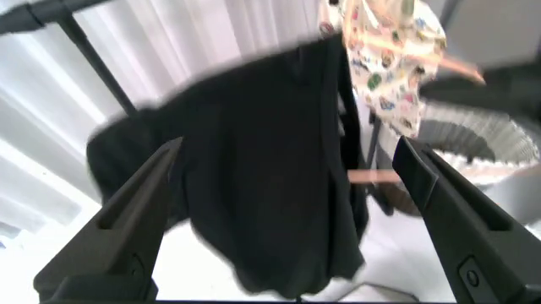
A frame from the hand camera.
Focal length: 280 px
**Question:** Please compare the point at (x=19, y=283) and the point at (x=444, y=13) and say which is nearer to the camera.
**Answer:** The point at (x=19, y=283).

**Question:** Would you say the point at (x=505, y=139) or the point at (x=61, y=171) is farther from the camera?
**Answer:** The point at (x=61, y=171).

**Question:** Estimate, in the real 3D scene, the distance from the point at (x=30, y=194) to the point at (x=61, y=171).
**Answer:** 0.18 meters.

**Question:** Give me the depth of the point at (x=38, y=235).
**Answer:** 1.41 meters.

